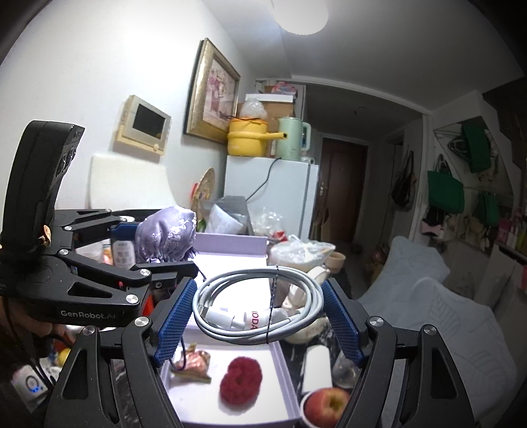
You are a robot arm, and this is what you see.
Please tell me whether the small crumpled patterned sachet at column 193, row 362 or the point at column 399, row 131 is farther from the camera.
The point at column 399, row 131
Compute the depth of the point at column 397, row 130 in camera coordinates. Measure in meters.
~2.01m
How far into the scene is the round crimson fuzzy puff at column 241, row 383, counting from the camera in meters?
~0.26m
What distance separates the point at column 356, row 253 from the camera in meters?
~3.27m
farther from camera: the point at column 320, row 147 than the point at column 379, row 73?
Yes
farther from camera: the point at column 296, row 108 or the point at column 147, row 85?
The point at column 296, row 108
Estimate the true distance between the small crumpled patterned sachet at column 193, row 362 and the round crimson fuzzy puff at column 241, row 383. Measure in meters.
~0.10m
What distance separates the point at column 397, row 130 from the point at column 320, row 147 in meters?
~1.70m
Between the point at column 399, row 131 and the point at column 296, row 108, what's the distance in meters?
~1.58m
